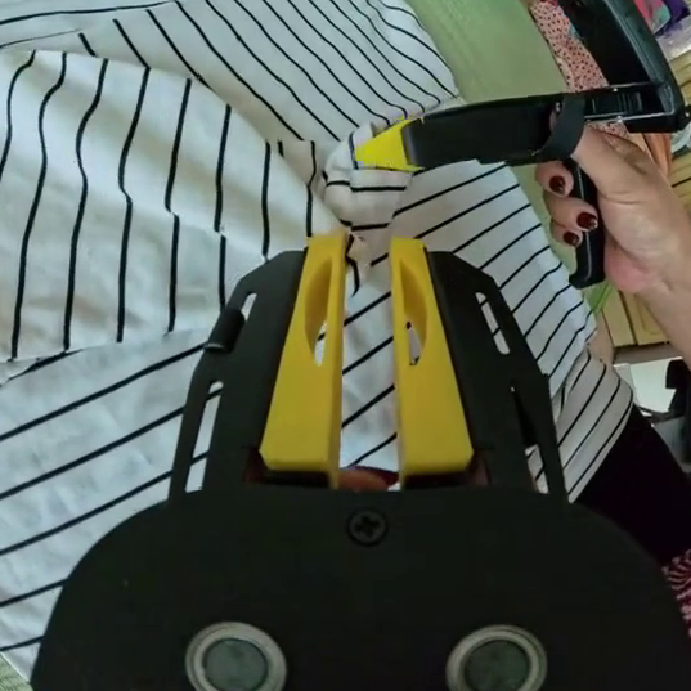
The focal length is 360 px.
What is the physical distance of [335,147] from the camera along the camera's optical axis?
8.92 inches

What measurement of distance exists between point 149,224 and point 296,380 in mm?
141

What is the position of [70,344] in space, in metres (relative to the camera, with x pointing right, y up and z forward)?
(-0.128, -0.007, 0.143)

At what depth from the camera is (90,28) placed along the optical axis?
0.14 m

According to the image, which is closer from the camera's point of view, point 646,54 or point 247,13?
point 646,54

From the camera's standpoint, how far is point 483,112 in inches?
4.82

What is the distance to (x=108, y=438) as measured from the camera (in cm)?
15.0

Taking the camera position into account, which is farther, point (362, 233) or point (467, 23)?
point (467, 23)

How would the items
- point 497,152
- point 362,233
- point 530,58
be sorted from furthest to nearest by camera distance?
point 530,58 > point 362,233 > point 497,152

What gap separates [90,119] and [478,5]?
640 millimetres

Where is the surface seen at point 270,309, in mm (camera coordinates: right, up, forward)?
(-20, 9, 94)

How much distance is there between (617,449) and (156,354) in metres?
0.40

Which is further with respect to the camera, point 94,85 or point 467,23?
point 467,23

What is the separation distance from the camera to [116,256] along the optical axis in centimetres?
15.6

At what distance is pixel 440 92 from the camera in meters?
0.28

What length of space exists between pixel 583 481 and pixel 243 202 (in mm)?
370

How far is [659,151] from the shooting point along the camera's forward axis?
818 mm

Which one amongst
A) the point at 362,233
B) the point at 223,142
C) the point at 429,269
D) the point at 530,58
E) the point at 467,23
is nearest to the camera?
the point at 429,269

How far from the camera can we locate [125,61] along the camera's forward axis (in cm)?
15.4

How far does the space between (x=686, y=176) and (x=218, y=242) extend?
5.940 feet

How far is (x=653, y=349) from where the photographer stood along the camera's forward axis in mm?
1554

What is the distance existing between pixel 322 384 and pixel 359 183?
182 millimetres

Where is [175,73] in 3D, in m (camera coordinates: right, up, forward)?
(-0.115, 0.165, 0.173)
